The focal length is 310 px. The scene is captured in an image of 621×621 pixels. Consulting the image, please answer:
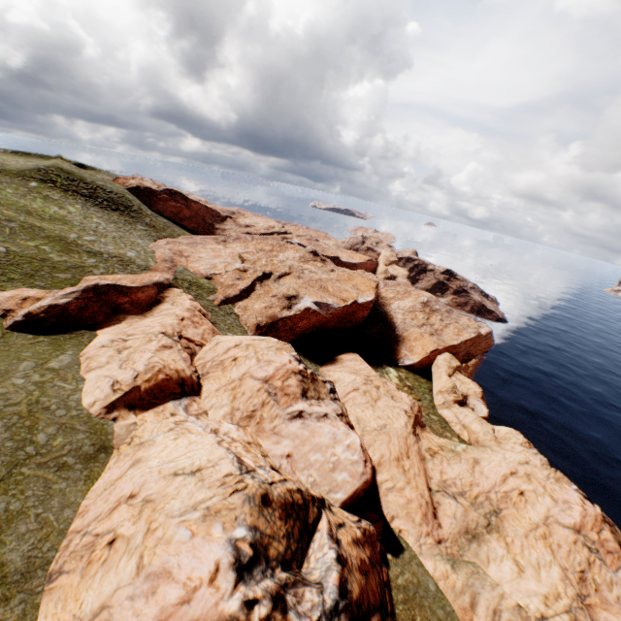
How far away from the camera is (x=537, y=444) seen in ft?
145

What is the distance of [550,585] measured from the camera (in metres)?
20.4

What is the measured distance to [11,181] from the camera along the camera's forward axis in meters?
46.0

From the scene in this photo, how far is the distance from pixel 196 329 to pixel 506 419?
4751 centimetres

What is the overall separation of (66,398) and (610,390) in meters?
90.5

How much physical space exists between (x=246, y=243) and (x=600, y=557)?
65.0 meters

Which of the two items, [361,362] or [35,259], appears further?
[361,362]

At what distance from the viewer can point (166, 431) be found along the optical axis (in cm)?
1773

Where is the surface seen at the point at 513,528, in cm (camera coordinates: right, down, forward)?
(1522, 1631, 2325)

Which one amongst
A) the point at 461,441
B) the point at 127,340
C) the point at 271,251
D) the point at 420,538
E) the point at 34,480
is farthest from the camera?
the point at 271,251

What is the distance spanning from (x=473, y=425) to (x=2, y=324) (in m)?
48.2

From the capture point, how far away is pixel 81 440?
56.0 feet

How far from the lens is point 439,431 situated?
37781 millimetres

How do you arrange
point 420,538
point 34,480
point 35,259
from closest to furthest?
point 34,480, point 420,538, point 35,259

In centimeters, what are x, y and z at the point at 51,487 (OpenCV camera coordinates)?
(-1210, 828, 1452)

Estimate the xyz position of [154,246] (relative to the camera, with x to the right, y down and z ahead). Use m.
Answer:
(-24.64, -10.06, 49.12)

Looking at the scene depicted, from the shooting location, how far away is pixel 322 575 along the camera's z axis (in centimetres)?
1168

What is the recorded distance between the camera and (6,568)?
11.6 metres

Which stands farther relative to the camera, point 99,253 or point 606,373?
point 606,373

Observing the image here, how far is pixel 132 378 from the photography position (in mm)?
20828

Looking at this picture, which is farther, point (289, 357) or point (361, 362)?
point (361, 362)

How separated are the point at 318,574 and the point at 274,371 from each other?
14.5m

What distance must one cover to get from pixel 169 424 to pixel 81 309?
1561cm
